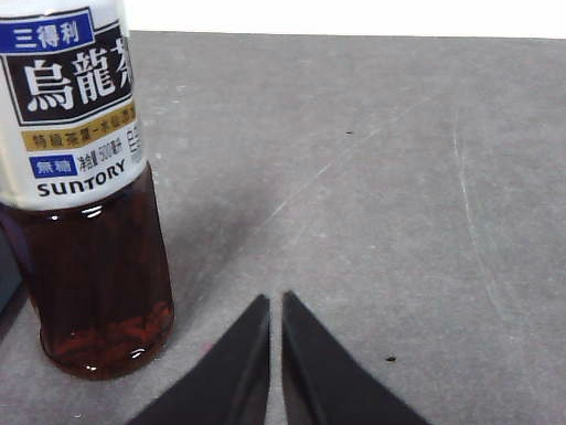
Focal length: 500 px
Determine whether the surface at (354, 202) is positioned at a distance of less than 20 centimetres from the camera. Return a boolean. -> False
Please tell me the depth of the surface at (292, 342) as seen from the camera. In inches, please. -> 3.8 inches.
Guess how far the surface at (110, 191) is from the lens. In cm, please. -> 18.6 centimetres.
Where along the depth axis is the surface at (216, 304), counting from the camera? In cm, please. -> 27.7 centimetres.
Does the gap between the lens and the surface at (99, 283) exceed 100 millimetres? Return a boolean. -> True
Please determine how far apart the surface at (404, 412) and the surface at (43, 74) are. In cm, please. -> 14.0 centimetres.
